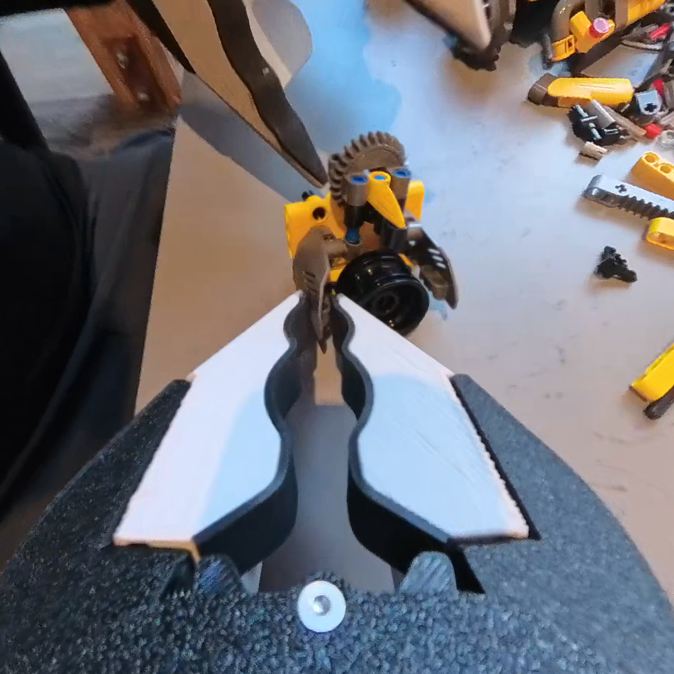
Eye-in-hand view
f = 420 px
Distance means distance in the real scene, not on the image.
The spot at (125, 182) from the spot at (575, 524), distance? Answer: approximately 36.9 centimetres
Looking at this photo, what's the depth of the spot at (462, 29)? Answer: approximately 11.4 centimetres
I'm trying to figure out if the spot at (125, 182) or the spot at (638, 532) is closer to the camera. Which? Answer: the spot at (638, 532)
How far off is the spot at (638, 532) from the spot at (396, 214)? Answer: approximately 13.5 centimetres
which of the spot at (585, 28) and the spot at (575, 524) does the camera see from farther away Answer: the spot at (585, 28)
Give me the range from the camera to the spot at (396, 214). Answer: approximately 13.9 centimetres
